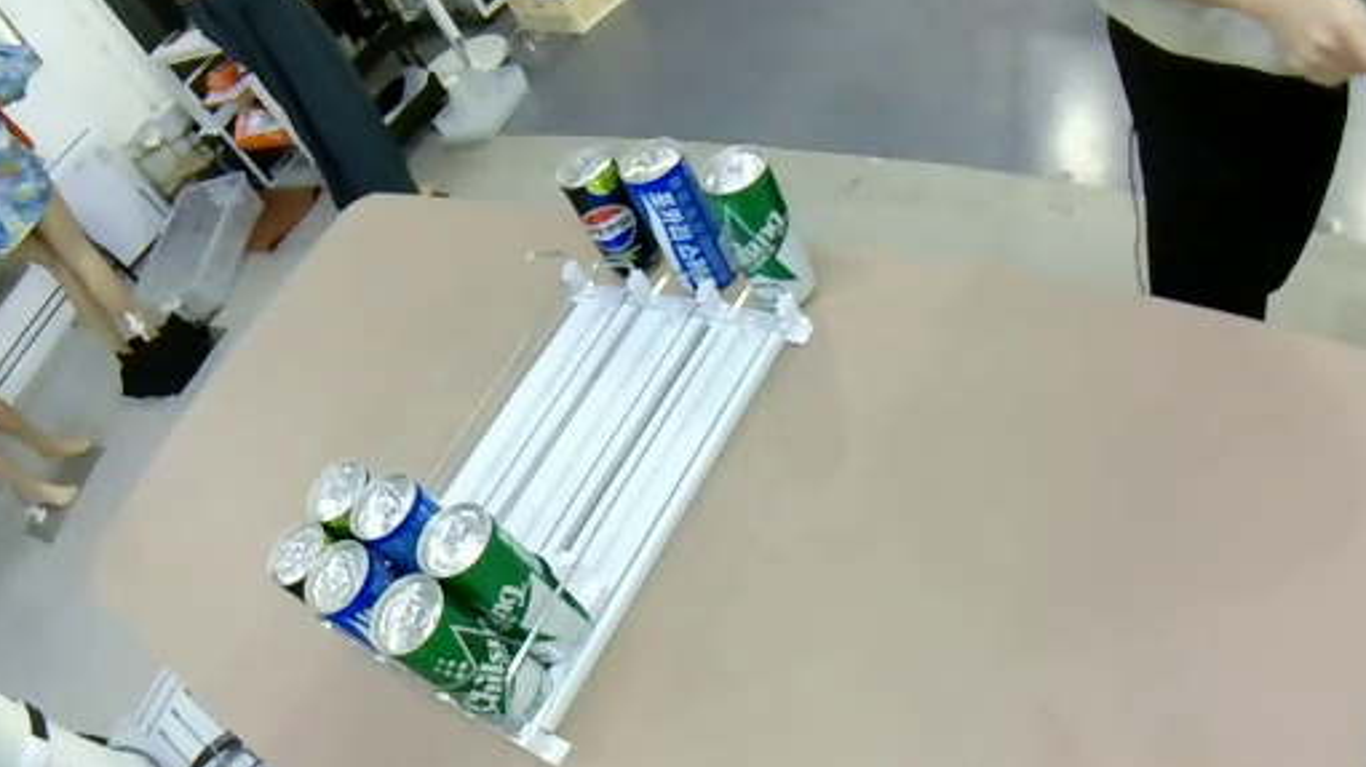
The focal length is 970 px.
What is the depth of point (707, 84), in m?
2.632
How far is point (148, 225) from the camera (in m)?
3.688
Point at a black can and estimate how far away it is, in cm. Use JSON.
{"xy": [589, 177], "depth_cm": 76.5}
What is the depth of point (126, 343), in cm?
281.2
